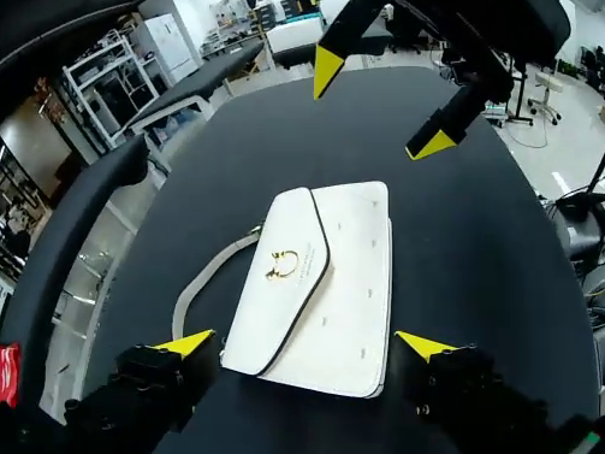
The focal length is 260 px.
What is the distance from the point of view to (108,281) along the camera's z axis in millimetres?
1318

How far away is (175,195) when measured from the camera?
0.476 metres

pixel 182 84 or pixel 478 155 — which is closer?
pixel 478 155

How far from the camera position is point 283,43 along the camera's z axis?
124.6 centimetres

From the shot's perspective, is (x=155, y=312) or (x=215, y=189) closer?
(x=155, y=312)

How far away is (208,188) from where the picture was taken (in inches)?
17.65

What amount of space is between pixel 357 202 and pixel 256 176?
0.231 meters

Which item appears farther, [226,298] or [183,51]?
[183,51]

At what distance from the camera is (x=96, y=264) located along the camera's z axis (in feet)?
5.569

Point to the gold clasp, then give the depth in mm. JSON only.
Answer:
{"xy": [283, 264], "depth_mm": 223}

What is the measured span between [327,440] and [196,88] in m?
1.583

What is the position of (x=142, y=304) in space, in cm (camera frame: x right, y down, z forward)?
(-24.1, 11.0, 31.4)

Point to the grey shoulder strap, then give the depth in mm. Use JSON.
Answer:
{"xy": [187, 294], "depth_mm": 292}

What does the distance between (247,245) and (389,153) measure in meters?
0.255

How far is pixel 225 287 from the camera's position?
29.5cm

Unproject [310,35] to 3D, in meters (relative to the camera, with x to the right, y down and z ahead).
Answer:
(0.047, -1.151, 1.209)

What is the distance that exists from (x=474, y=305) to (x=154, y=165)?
1.305 meters

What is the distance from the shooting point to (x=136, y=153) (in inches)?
37.04

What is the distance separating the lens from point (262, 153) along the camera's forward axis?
1.550ft
